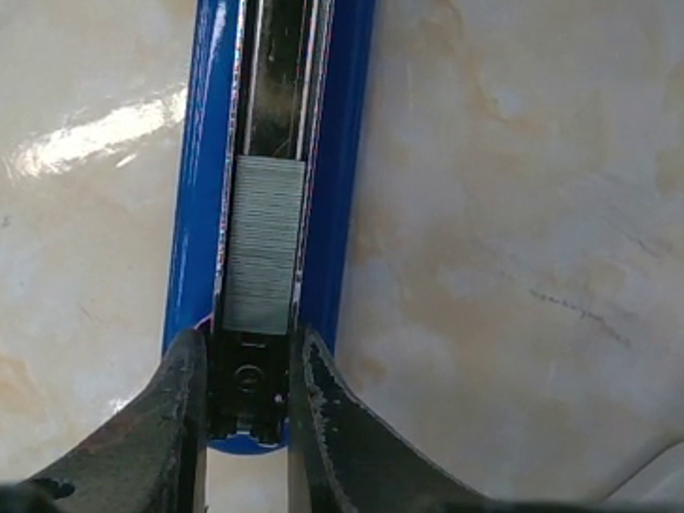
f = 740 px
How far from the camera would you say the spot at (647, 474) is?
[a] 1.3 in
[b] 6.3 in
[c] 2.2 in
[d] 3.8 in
[b]
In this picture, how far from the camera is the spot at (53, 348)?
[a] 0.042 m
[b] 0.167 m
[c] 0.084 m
[b]
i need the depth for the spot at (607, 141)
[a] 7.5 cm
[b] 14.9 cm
[b]
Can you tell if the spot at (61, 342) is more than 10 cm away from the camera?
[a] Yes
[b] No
[a]
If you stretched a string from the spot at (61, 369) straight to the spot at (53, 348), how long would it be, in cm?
0.5 cm.
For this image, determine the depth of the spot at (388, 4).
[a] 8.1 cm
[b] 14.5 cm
[b]
